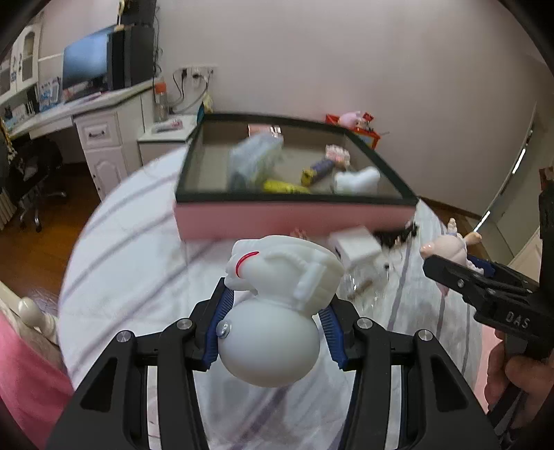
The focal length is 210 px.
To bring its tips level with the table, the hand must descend 4.7 centimetres.
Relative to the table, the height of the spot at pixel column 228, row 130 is 2.4 centimetres.
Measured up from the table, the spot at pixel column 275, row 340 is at 8.4 centimetres.
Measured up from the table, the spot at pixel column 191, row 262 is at 0.0 centimetres.
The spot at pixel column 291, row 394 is 0.0 centimetres above the table.
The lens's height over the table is 16.3 centimetres.
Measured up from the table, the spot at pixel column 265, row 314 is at 8.5 centimetres.
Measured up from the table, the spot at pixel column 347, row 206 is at 4.4 centimetres.
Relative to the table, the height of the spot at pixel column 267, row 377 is 7.4 centimetres.
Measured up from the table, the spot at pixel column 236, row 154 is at 6.0 centimetres.
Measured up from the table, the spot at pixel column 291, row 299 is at 8.6 centimetres.
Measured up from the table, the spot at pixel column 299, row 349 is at 8.1 centimetres.
